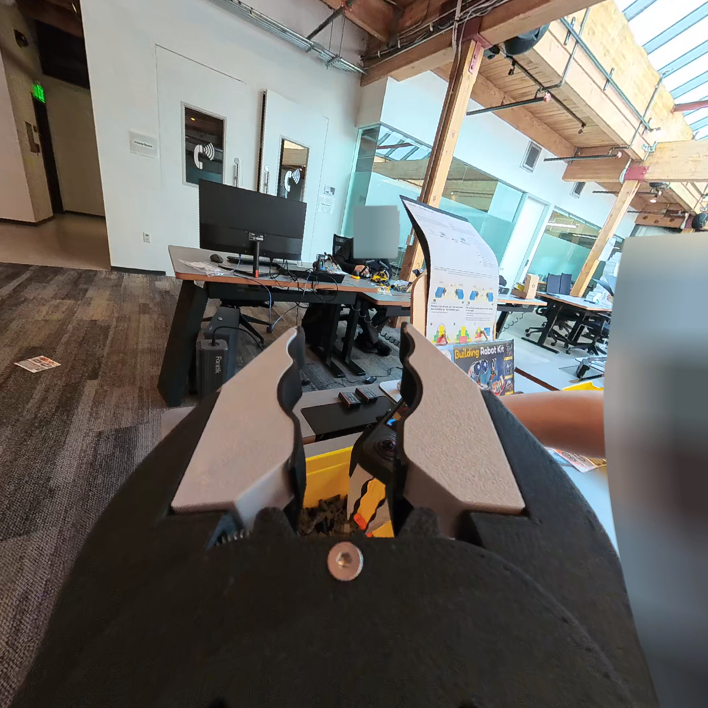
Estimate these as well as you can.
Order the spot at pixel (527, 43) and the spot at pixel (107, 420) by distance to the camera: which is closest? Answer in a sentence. The nearer one is the spot at pixel (107, 420).
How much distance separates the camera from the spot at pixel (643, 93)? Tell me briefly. About 4.48 m.
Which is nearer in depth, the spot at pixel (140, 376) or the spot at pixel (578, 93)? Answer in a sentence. The nearer one is the spot at pixel (140, 376).
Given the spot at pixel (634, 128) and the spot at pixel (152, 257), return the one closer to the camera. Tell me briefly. the spot at pixel (152, 257)
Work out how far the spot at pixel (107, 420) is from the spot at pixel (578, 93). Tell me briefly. Close to 5.96 m.
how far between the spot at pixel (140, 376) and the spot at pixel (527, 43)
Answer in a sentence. The distance is about 4.26 m.
